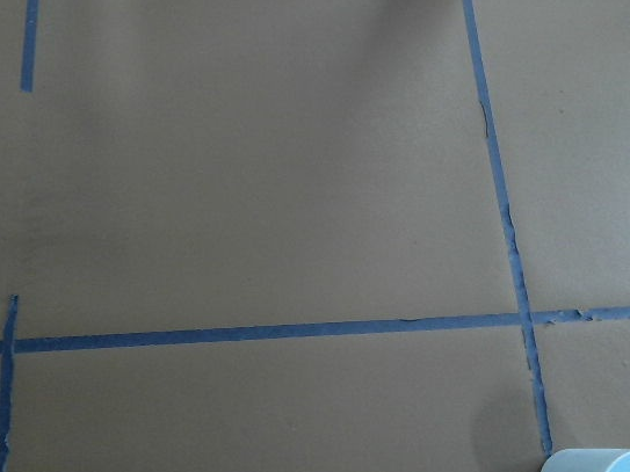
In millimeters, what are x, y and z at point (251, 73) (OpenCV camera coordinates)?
(-56, -142, 467)

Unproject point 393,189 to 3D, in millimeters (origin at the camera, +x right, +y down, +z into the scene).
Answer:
(67, -39, 460)

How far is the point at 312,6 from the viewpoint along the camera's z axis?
1.615 feet

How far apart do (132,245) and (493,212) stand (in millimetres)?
301

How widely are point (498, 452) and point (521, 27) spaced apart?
384 millimetres

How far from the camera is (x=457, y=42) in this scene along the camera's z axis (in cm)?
50.5

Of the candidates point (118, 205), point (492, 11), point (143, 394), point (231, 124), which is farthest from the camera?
point (492, 11)

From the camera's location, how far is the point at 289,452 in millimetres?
398

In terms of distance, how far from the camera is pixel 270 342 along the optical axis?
16.33 inches

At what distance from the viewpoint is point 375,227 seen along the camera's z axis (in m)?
0.450

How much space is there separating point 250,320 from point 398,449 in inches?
5.79

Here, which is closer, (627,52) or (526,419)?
(526,419)

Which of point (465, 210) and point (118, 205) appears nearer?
point (118, 205)

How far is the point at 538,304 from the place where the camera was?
454 millimetres

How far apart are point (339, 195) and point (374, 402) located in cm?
16.7

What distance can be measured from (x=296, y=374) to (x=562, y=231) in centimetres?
25.9

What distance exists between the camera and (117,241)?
0.416 metres

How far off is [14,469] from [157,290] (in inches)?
6.05

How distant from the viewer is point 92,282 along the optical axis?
15.96 inches

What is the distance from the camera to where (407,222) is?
45.5cm

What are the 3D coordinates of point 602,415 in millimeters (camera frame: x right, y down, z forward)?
(228, 143, 439)

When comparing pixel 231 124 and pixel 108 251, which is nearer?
pixel 108 251

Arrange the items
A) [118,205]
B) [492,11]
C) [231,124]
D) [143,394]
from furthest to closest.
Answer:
1. [492,11]
2. [231,124]
3. [118,205]
4. [143,394]
